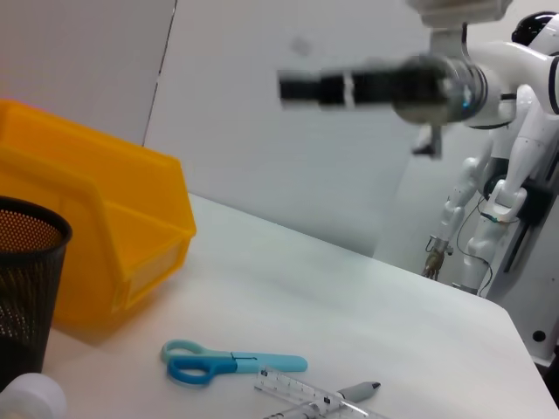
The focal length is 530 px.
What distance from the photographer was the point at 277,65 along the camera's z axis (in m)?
0.782

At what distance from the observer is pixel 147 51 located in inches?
29.79

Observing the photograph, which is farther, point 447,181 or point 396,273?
point 447,181

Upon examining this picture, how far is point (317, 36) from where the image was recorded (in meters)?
0.764

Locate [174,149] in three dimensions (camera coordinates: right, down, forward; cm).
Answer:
(-15.6, -9.8, 83.8)

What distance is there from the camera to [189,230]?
0.496 meters

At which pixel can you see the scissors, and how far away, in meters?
[231, 363], 0.409 meters

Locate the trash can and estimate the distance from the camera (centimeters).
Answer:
[28, 301], 29.0 centimeters

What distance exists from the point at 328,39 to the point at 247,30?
119 millimetres

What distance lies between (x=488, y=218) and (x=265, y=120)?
120.5 cm

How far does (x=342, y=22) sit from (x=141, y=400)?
591 millimetres

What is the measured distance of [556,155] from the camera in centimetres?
182.1

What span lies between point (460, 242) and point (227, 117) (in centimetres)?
179.1

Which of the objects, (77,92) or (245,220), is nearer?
(77,92)

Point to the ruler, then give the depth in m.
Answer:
[297, 388], 0.406 m

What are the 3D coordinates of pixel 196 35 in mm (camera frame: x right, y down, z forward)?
(-114, -261, 790)

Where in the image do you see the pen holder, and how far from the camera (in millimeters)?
(27, 271), 278 millimeters

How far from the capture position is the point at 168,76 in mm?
810

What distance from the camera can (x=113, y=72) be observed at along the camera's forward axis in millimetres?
693

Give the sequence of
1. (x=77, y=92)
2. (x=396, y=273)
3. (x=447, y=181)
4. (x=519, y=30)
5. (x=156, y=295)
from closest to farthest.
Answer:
1. (x=156, y=295)
2. (x=77, y=92)
3. (x=396, y=273)
4. (x=519, y=30)
5. (x=447, y=181)

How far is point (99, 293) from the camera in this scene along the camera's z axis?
38.3 cm
